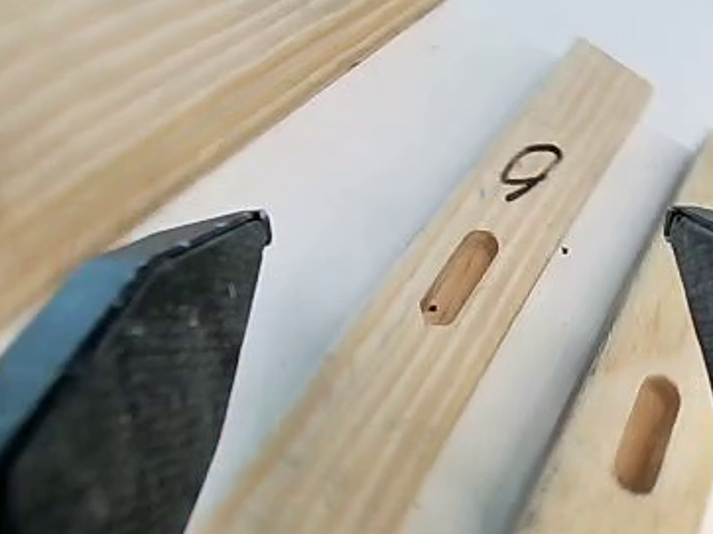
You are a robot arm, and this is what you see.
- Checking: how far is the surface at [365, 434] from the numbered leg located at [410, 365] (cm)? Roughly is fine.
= 2
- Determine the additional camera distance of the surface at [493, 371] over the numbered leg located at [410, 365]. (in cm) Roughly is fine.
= 3
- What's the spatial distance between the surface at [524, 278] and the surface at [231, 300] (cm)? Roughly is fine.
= 9
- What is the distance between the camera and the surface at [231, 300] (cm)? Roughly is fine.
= 9
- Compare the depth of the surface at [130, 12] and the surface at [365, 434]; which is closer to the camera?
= surface at [365, 434]
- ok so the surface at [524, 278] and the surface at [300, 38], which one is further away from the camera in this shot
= surface at [300, 38]
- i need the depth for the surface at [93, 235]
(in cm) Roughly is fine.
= 18
